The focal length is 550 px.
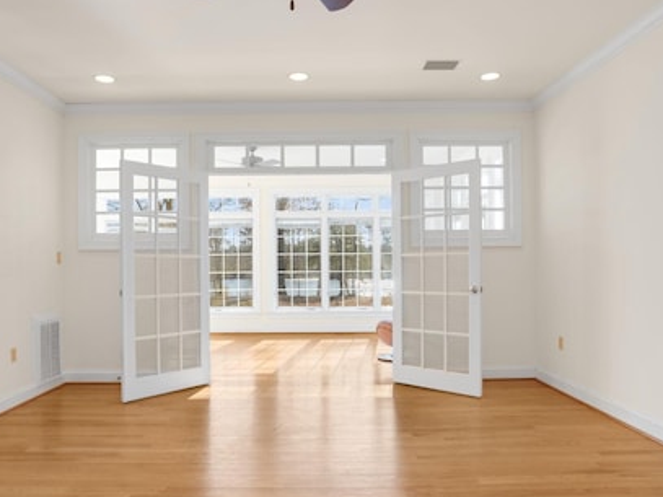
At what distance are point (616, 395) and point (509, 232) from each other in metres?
1.93

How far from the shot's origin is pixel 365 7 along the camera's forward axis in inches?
138

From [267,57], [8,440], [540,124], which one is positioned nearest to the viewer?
[8,440]

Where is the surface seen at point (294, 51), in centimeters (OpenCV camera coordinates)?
(-28, -147, 417)

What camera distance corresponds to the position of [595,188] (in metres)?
4.40

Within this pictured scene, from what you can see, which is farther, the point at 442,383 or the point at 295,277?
the point at 295,277

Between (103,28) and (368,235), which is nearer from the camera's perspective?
(103,28)

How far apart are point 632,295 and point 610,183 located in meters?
0.86

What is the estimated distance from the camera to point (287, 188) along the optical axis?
936 cm

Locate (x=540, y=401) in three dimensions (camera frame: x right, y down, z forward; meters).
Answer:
(1.70, 1.26, 4.56)

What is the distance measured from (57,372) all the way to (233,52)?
339 cm

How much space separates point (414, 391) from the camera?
4.92 meters

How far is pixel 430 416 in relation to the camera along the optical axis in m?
4.11

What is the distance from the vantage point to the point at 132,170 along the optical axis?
4702mm

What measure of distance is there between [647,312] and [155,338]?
382 cm

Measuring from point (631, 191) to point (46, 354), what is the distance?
497cm

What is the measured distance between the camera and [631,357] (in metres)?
3.92

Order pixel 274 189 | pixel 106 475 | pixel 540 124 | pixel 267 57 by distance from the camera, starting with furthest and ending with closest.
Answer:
pixel 274 189
pixel 540 124
pixel 267 57
pixel 106 475

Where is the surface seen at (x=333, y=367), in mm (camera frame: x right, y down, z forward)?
(13, 1330, 6142)

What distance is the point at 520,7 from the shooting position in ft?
11.7

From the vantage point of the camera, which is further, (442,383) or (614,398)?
(442,383)

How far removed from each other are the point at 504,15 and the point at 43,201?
13.5 ft

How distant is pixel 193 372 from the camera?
5093 mm
